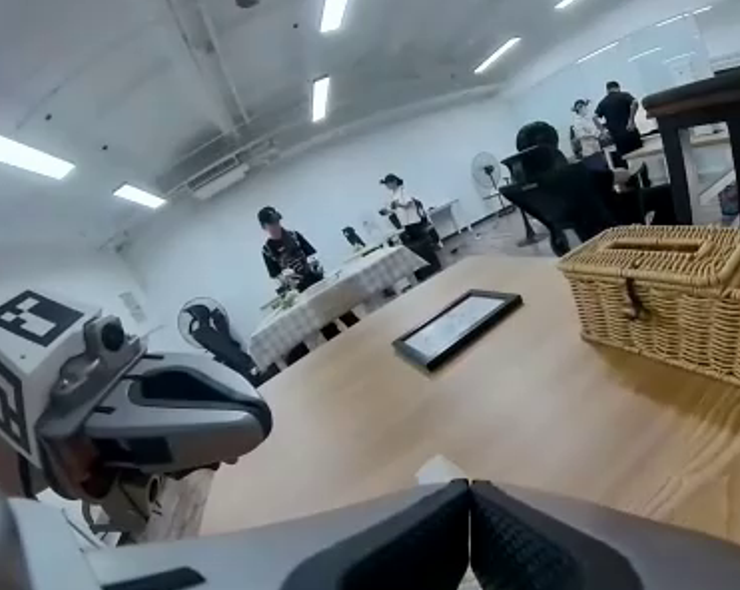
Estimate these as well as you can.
Prompt: From where this photo was taken, how far away is pixel [479, 473]? (in meters) A rough figure will do. Digits only.
Response: 0.22

Prompt: What distance is pixel [352, 164] from the camera at? (in meters) A rough figure will do. Digits only.
Response: 5.43

Prompt: Need to know the nearer one: pixel [391, 355] or pixel [262, 136].
Response: pixel [391, 355]

Prompt: Tell me the distance from the camera to pixel [332, 397]. (in meters) A rough figure will do. Digits only.
Response: 0.53

Prompt: Of the two, pixel [393, 98] and pixel [689, 465], which one is farther back?
Response: pixel [393, 98]

Prompt: Quick check: how far is pixel [352, 164] from pixel [689, 465]? (in meters) A rough figure will do. Digits only.
Response: 5.88

Prompt: Distance, pixel [393, 98] to pixel [332, 397]? (in meters) A rough figure will do. Digits only.
Response: 5.96

